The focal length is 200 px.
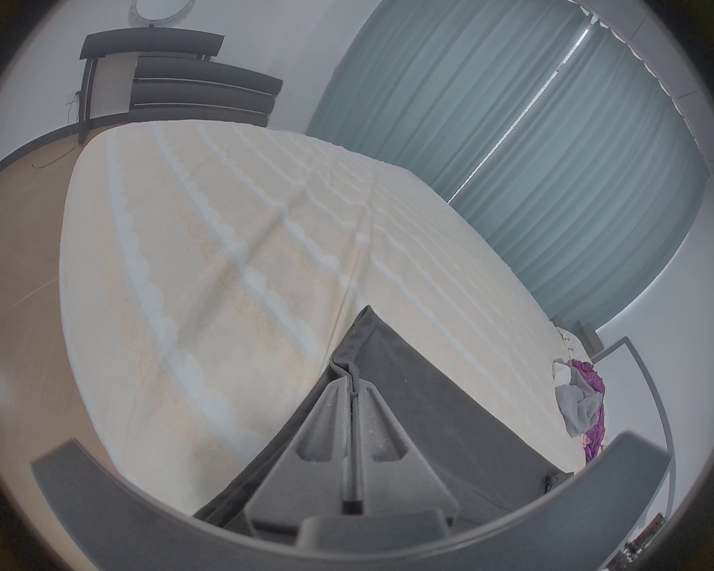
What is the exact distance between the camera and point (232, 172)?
0.707 ft

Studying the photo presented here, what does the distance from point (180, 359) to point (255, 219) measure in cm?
14.9

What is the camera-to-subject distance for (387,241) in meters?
0.306

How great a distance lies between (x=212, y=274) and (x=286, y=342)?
7.6 cm

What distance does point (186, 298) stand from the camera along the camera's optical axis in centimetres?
10.8

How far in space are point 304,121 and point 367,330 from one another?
2256 millimetres

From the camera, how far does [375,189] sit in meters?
0.454

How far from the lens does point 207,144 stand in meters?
0.223

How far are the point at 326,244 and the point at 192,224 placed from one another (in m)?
0.138

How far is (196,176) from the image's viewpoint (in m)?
0.176

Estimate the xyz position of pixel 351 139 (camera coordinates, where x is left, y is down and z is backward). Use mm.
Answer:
(46, -1305, -1536)

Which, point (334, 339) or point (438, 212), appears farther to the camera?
point (438, 212)

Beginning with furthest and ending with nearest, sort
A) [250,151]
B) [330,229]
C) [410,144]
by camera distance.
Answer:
[410,144] > [250,151] > [330,229]

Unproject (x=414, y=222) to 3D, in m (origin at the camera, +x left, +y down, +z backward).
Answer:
(-0.135, -0.147, -0.443)

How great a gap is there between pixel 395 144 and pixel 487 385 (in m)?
1.720

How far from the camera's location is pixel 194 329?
0.102 m

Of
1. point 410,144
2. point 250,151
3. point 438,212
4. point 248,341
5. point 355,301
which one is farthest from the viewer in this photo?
point 410,144

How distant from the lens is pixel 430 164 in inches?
51.76

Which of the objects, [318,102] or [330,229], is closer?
[330,229]

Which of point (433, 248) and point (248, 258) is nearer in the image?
point (248, 258)

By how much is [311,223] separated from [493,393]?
1.077ft

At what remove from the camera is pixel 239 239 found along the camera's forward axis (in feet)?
0.523

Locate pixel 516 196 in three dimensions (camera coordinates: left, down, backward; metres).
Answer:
(-1.122, -0.618, -1.093)
